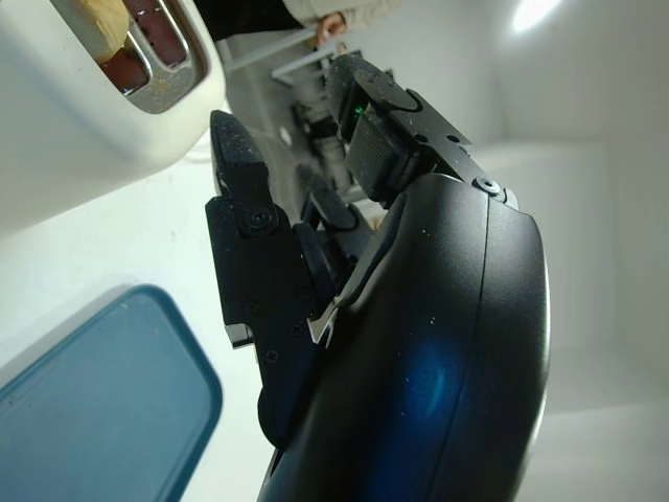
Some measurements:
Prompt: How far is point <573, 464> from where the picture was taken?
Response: Somewhere near 2998 millimeters.

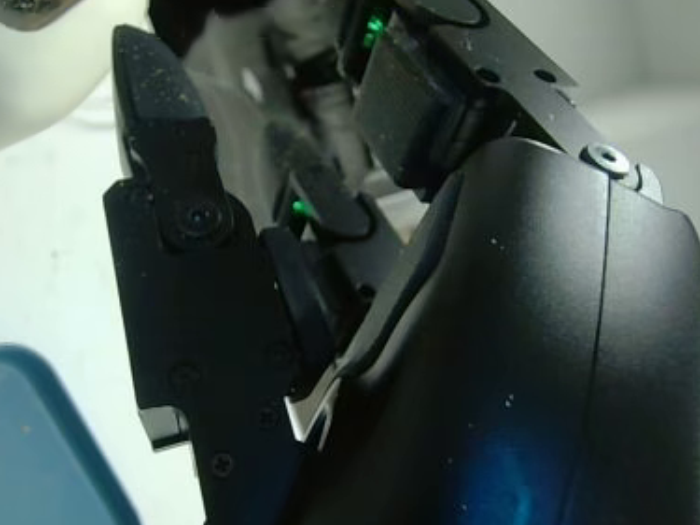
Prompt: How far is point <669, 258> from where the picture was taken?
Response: Somewhere near 73 millimeters.

